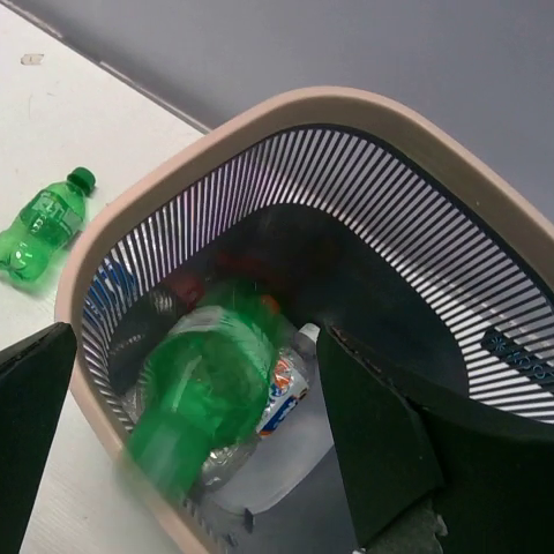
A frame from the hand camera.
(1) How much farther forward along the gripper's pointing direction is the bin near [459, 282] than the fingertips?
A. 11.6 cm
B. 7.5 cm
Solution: A
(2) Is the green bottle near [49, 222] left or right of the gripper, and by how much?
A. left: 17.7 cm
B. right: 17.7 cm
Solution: A
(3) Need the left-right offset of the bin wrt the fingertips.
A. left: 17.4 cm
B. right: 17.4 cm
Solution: B
